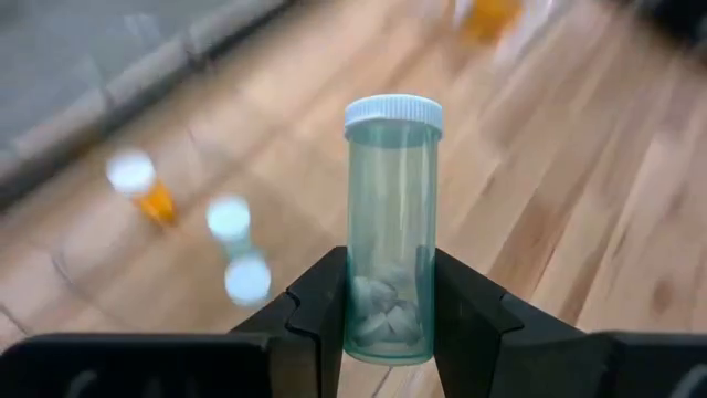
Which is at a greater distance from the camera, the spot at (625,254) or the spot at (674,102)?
the spot at (674,102)
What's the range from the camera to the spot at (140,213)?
approx. 11.3 inches
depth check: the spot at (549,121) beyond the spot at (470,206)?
yep
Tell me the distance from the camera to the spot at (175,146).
approx. 12.4 inches
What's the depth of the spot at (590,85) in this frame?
approx. 17.8 inches
